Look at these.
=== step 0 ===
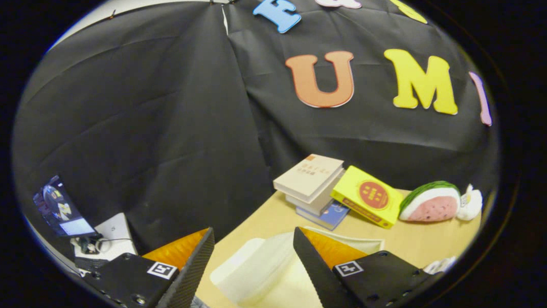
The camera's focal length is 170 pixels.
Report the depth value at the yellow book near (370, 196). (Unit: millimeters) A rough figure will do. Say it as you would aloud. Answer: four hundred sixty-nine millimetres
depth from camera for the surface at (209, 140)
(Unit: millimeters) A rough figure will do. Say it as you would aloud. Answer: seven hundred forty-eight millimetres
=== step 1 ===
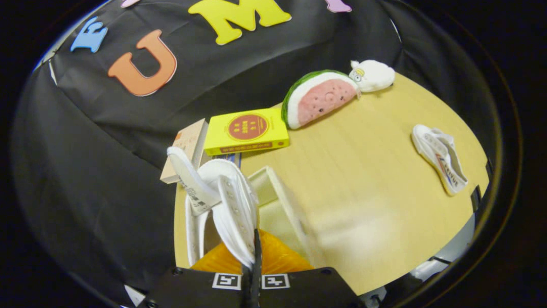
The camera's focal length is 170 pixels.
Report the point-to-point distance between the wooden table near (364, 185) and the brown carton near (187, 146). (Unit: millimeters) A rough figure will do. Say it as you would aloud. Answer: five hundred seventy-five millimetres
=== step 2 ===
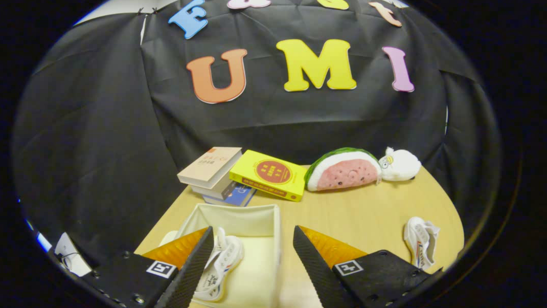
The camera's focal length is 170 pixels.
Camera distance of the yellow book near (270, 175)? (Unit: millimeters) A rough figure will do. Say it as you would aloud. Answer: five hundred seventy-three millimetres
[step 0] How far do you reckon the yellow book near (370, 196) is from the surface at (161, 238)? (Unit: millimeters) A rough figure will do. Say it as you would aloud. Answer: nine hundred eighty-three millimetres
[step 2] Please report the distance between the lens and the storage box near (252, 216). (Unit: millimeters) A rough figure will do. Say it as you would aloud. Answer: three hundred forty-two millimetres
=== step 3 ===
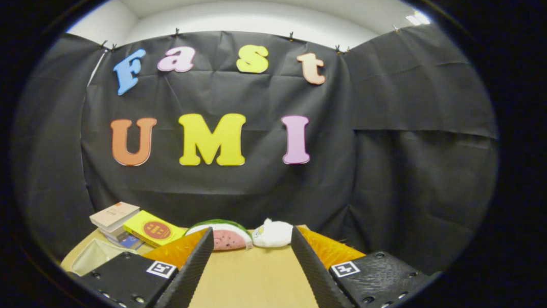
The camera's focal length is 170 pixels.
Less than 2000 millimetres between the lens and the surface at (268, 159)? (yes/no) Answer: yes
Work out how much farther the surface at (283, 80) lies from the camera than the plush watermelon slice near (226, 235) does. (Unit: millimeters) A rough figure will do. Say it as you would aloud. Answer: three hundred thirty-six millimetres
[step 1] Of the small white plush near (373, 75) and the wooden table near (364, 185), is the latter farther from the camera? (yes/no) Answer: no
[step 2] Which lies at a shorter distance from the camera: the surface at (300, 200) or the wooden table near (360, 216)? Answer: the wooden table near (360, 216)
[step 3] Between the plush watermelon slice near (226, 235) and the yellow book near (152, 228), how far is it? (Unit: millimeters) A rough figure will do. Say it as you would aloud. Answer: three hundred forty-two millimetres
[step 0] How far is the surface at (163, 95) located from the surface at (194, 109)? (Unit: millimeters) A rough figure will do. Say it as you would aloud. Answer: one hundred seventy-two millimetres
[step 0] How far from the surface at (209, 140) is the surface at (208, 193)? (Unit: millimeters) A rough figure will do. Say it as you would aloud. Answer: three hundred ten millimetres
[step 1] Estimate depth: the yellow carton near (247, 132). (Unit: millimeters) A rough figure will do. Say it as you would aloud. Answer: five hundred twelve millimetres
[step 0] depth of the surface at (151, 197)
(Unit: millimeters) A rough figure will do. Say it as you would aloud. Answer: five hundred seventy-nine millimetres
